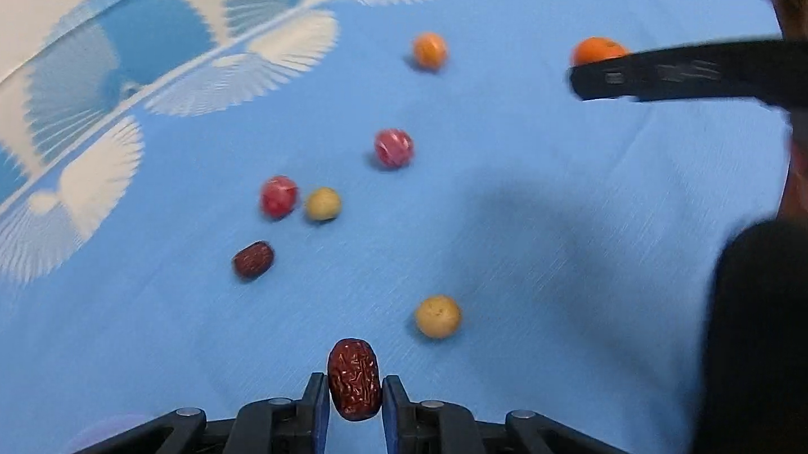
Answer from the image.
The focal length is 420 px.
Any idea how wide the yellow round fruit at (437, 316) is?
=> 27 mm
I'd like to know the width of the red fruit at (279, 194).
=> 31 mm
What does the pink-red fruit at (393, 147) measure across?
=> 31 mm
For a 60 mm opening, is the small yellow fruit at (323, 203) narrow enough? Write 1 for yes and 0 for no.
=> 1
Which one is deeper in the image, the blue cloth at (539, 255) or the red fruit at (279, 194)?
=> The red fruit
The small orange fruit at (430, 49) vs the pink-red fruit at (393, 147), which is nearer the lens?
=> The pink-red fruit
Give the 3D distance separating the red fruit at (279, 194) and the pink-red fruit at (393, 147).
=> 96 mm
